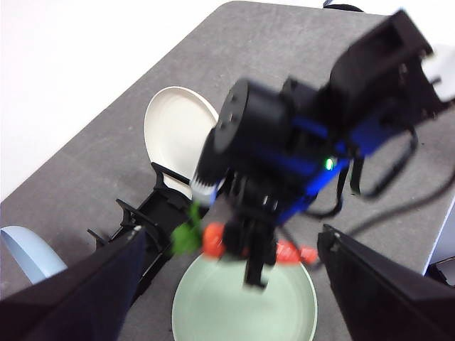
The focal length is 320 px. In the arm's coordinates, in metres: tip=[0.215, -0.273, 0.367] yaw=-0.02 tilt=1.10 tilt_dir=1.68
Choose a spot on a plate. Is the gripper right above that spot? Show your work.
Plate: at (245, 305)
Spot straight below the gripper: below the image
Gap right in the image ~ -0.070 m
Gap up in the image ~ 0.094 m
Image right, in the arm's axes = (cos(yaw), sin(yaw)) = (cos(-0.02), sin(-0.02)) = (1.000, -0.020)
Image up, in the arm's axes = (-sin(yaw), cos(yaw)) = (0.020, 1.000)
Move = gap right * image right + gap up * image up = -0.070 * (1.000, -0.020) + 0.094 * (0.020, 1.000) = (-0.068, 0.095) m
Goal = tip + move = (0.215, -0.273) + (-0.068, 0.095) = (0.147, -0.178) m
Length of the move = sqrt((-0.068)**2 + 0.095**2) = 0.117 m
Lined up (within 0.02 m)? 0.117 >= 0.02, so no
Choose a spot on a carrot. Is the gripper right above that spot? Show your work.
Carrot: at (213, 240)
Spot straight below the gripper: below the image
Gap right in the image ~ -0.061 m
Gap up in the image ~ 0.095 m
Image right, in the arm's axes = (cos(yaw), sin(yaw)) = (cos(-0.02), sin(-0.02)) = (1.000, -0.020)
Image up, in the arm's axes = (-sin(yaw), cos(yaw)) = (0.020, 1.000)
Move = gap right * image right + gap up * image up = -0.061 * (1.000, -0.020) + 0.095 * (0.020, 1.000) = (-0.059, 0.096) m
Goal = tip + move = (0.215, -0.273) + (-0.059, 0.096) = (0.156, -0.177) m
Length of the move = sqrt((-0.059)**2 + 0.096**2) = 0.113 m
Lined up (within 0.02 m)? 0.113 >= 0.02, so no
